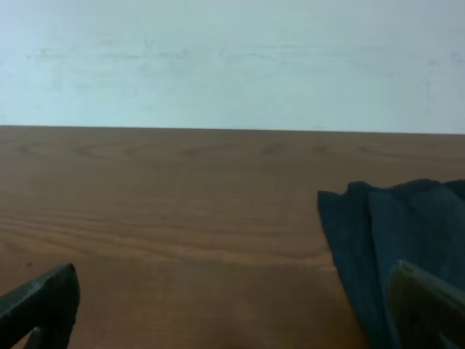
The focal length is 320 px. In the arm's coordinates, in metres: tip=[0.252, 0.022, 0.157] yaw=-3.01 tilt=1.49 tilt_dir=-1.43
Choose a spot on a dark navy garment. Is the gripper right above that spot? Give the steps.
Dark navy garment: pixel (448, 233)
Where the gripper would land: below the picture
Error right in the picture ≈ 0.220 m
Error up in the picture ≈ 0.194 m
Picture right, in the arm's axes = (cos(yaw), sin(yaw)) = (cos(-3.01), sin(-3.01)) = (-0.991, -0.131)
Picture up, in the arm's axes = (-sin(yaw), cos(yaw)) = (0.131, -0.991)
Move = error right × picture right + error up × picture up = 0.220 × (-0.991, -0.131) + 0.194 × (0.131, -0.991) = (-0.193, -0.221) m
New position = tip + move = (0.252, 0.022) + (-0.193, -0.221) = (0.059, -0.199) m
Length of the move = √((-0.193)² + (-0.221)²) = 0.293 m
Lined up (within 0.02 m)? 0.293 ≥ 0.02, so no
